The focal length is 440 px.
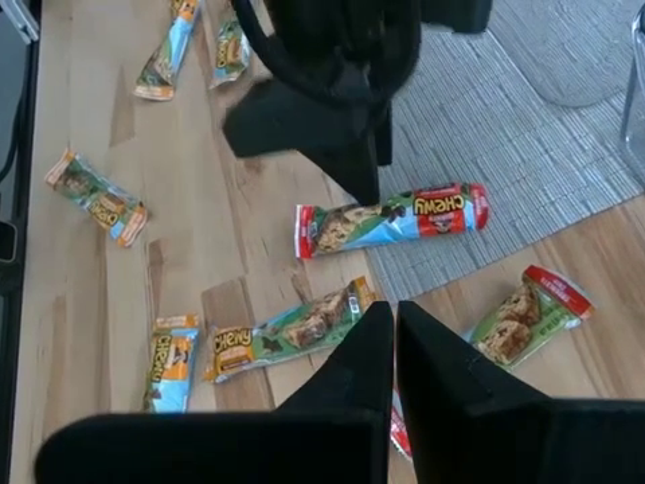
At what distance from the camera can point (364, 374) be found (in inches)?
2.62

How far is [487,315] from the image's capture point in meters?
0.261

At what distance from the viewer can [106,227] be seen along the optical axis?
0.394 m

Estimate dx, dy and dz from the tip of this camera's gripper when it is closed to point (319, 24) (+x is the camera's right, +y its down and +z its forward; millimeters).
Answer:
(-19, -117, 89)

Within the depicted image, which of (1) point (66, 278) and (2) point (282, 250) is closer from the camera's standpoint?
(2) point (282, 250)

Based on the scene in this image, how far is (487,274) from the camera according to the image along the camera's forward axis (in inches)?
10.64

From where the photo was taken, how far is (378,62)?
20.1cm

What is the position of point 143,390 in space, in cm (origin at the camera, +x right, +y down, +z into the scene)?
(-13.3, 11.1, 33.2)

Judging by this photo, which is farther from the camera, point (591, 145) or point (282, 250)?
point (282, 250)

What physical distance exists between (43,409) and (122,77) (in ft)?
1.115

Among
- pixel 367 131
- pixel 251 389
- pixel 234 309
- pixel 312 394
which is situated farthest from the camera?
pixel 234 309

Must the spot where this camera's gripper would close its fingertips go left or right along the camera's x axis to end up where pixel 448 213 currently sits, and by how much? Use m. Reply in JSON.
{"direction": "right", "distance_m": 0.064}

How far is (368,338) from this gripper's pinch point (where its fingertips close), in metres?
0.029

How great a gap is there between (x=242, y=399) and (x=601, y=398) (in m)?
0.219

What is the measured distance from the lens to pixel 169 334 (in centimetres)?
32.5

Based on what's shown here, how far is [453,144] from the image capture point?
31.2cm

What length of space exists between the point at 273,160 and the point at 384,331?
0.302m

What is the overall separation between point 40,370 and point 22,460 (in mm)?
67

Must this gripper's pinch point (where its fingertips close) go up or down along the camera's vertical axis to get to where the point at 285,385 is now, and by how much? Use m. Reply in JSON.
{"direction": "down", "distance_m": 0.077}

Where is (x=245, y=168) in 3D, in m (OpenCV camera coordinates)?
(-0.065, -0.062, 0.377)

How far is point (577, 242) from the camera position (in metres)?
0.257

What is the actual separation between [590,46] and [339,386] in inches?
13.64

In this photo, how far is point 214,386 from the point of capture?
1.021 feet

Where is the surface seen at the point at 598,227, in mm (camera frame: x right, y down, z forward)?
(169, -9, 255)

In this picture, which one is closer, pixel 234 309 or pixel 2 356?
pixel 234 309

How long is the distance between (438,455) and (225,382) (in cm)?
26.5

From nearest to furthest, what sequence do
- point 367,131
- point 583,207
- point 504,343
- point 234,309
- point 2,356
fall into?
1. point 367,131
2. point 504,343
3. point 583,207
4. point 234,309
5. point 2,356
